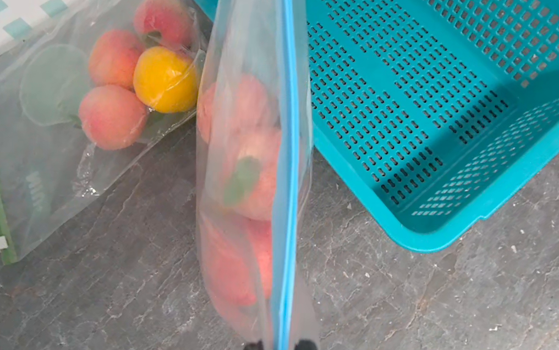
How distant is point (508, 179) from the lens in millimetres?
286

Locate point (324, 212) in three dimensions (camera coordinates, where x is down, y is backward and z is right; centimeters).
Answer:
(3.7, -40.2, 4.9)

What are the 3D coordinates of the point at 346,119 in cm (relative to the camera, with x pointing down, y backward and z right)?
(-6.1, -42.7, 7.8)

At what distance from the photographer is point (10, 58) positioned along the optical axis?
0.499 metres

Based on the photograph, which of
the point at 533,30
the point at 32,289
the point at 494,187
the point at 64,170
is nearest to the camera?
the point at 494,187

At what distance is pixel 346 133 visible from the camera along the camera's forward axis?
42.6cm

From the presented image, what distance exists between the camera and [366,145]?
41.5 cm

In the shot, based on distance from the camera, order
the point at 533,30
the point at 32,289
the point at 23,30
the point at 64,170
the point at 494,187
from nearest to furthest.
the point at 494,187 < the point at 533,30 < the point at 32,289 < the point at 64,170 < the point at 23,30

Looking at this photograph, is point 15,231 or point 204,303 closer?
point 204,303

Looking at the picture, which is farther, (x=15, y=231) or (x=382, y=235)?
(x=15, y=231)

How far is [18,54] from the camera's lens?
499 millimetres

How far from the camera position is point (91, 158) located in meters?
0.448

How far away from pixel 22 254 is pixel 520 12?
586mm

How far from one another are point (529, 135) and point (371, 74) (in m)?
0.181

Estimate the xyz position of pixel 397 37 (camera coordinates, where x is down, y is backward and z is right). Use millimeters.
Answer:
(-160, -449, 146)

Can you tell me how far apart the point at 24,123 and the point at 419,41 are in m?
0.506

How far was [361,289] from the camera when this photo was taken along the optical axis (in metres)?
0.378

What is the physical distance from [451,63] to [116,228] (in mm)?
429

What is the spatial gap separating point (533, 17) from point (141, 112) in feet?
1.363

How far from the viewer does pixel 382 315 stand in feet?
1.210

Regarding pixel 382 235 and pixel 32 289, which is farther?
pixel 32 289

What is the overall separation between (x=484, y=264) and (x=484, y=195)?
4.63 inches

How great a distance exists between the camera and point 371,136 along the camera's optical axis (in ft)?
1.371
